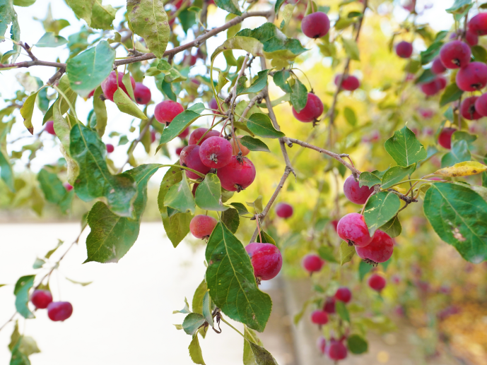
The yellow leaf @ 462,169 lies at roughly 256 millimetres from the camera.
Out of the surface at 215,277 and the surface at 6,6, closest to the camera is the surface at 215,277.
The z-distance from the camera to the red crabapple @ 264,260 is 262 millimetres.
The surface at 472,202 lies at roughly 234 millimetres from the camera.
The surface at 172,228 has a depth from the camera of 283 millimetres.
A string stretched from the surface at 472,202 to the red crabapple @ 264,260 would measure 126 millimetres.
